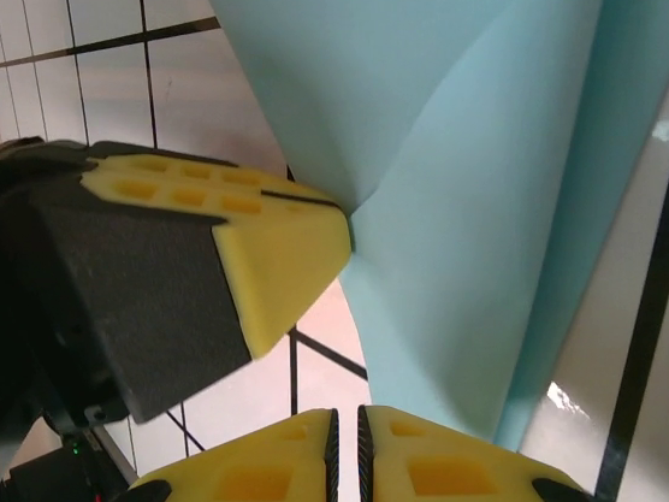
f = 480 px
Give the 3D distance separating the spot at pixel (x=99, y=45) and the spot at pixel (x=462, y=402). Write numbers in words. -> Twenty-four centimetres
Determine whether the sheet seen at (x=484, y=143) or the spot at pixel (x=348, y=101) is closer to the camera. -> The sheet seen at (x=484, y=143)
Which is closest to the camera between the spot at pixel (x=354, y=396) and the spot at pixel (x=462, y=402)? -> The spot at pixel (x=462, y=402)
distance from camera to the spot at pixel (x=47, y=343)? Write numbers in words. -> Eleven centimetres
